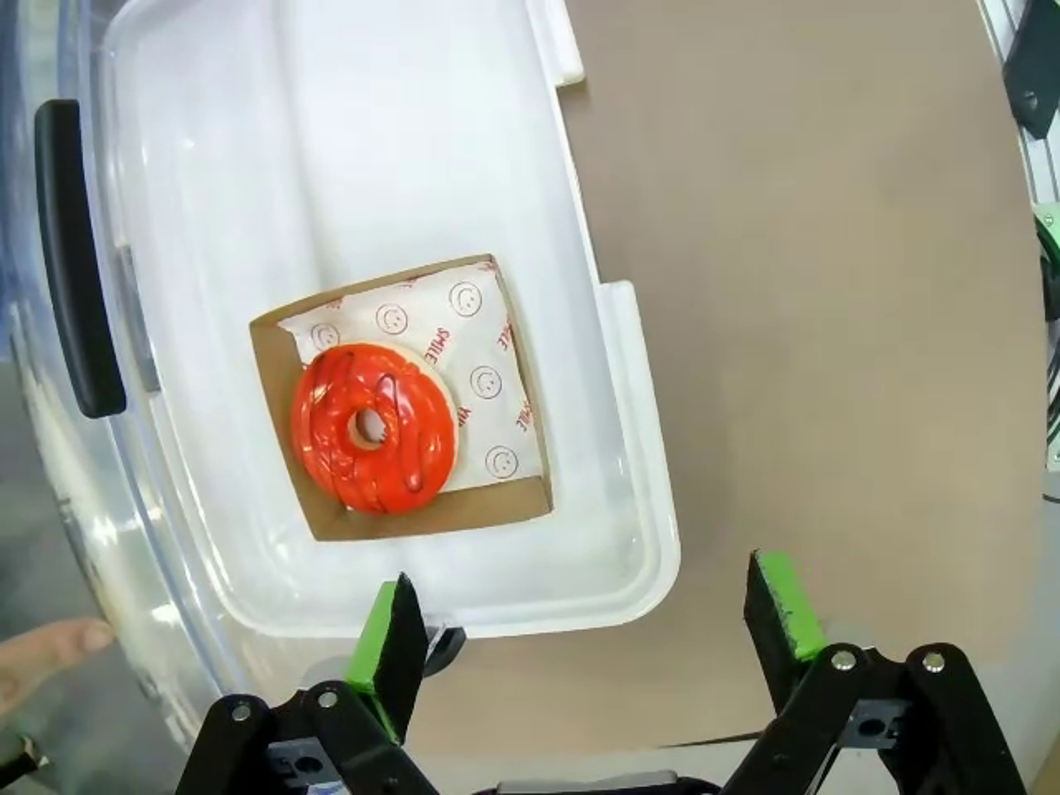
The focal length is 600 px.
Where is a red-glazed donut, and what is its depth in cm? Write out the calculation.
Position in the image: (395, 476)
Edge pixels: (374, 345), (374, 512)
Apparent size = 512 - 345 = 167 px
Physical size ≈ 8.7 cm
Depth = focal length · physical size / apparent size = 600 · 8.7 / 167 = 31.3 cm
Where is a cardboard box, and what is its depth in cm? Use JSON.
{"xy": [517, 501], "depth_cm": 30.9}
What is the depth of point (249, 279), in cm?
32.6
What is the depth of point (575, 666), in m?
0.357
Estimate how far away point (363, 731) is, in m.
0.086
